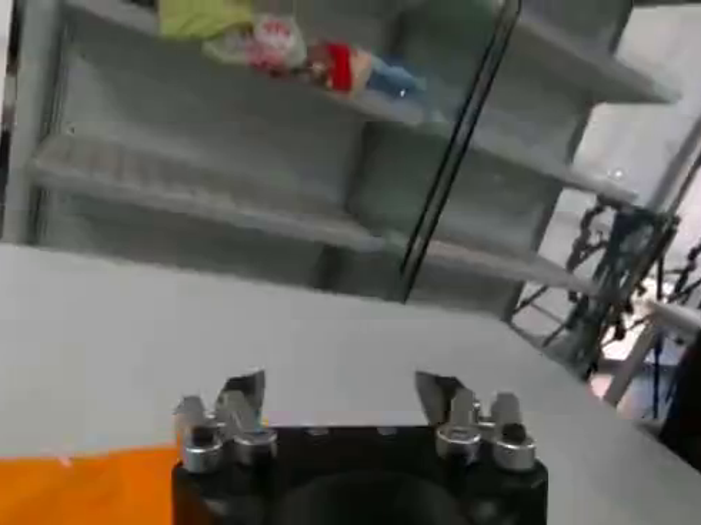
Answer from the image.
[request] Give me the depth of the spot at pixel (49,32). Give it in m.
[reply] 1.11 m.
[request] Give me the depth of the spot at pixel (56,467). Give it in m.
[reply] 0.26 m.
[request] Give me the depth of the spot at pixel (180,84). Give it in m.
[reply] 1.30 m.
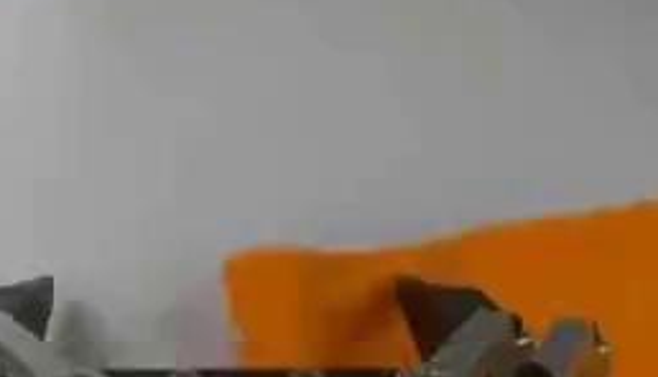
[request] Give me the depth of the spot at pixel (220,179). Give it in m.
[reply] 0.28 m.
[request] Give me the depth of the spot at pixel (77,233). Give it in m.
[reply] 0.25 m.
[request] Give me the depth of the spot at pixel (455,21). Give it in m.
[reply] 0.38 m.
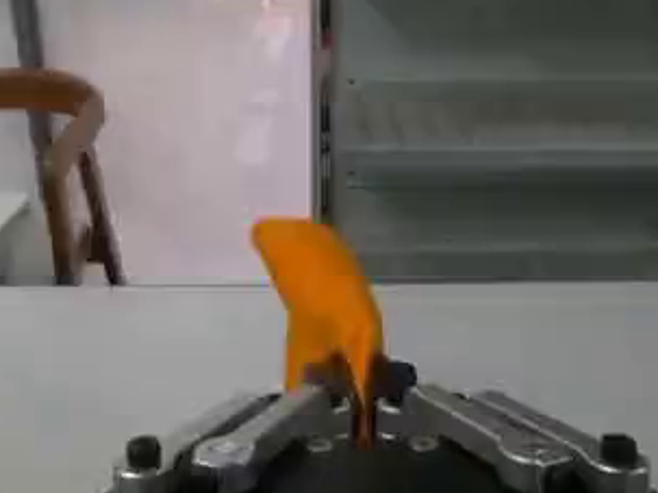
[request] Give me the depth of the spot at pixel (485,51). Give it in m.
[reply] 1.47 m.
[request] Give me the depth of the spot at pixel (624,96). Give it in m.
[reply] 1.44 m.
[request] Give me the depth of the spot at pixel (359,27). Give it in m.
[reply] 1.44 m.
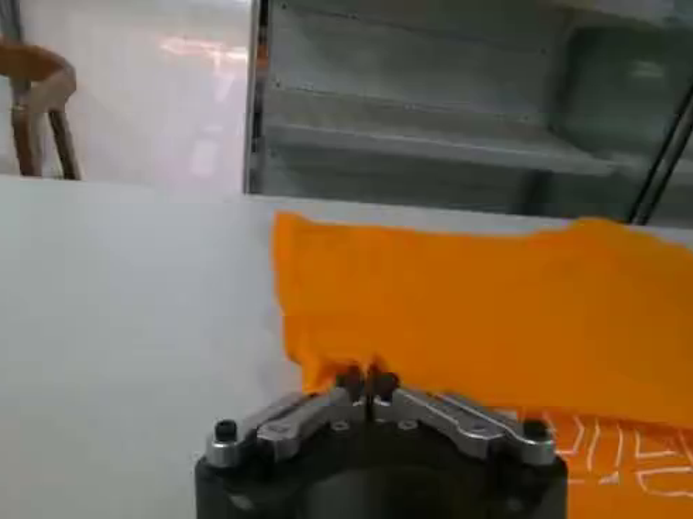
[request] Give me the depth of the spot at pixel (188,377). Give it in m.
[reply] 0.25 m.
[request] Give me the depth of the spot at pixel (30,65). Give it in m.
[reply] 1.19 m.
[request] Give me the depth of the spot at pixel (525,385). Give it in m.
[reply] 0.29 m.
